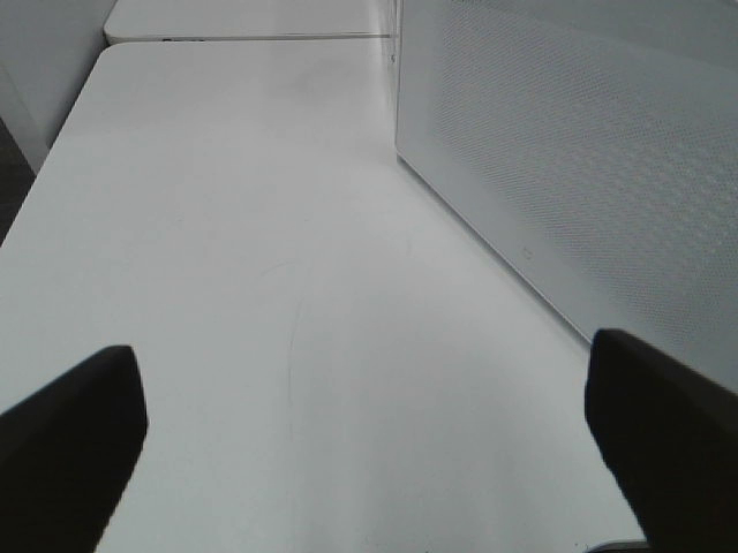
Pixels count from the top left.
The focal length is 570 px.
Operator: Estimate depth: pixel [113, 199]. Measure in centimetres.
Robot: Its depth is about 52.6 cm.
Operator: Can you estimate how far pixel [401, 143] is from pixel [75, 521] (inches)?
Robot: 18.5 in or so.
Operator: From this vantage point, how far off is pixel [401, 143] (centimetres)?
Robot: Approximately 53.4 cm.
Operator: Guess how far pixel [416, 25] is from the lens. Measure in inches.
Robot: 17.2 in.
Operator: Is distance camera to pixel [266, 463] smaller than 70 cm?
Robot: yes
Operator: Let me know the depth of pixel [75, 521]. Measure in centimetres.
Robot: Looks like 9.6 cm.
